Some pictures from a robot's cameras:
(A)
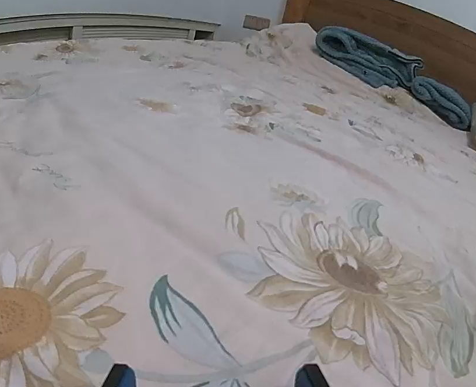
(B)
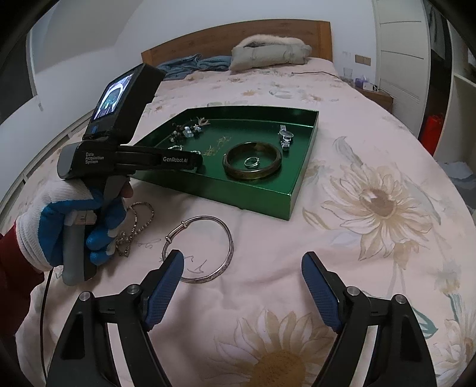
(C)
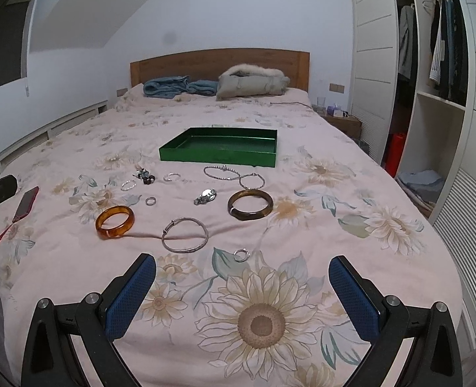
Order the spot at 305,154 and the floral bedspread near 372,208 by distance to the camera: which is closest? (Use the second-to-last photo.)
The floral bedspread near 372,208.
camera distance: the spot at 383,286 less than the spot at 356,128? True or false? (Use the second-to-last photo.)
True.
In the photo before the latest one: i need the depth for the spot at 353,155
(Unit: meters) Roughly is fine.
0.21 m.
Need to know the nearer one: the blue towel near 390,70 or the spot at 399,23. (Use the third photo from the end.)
The blue towel near 390,70.
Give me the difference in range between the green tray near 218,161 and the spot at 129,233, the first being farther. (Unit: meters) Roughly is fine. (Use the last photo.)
0.19 m.
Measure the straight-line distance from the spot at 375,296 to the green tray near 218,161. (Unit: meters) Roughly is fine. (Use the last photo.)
0.45 m.
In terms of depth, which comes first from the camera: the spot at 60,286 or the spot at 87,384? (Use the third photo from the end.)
The spot at 87,384.
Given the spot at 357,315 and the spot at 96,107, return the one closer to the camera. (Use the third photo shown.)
The spot at 357,315.
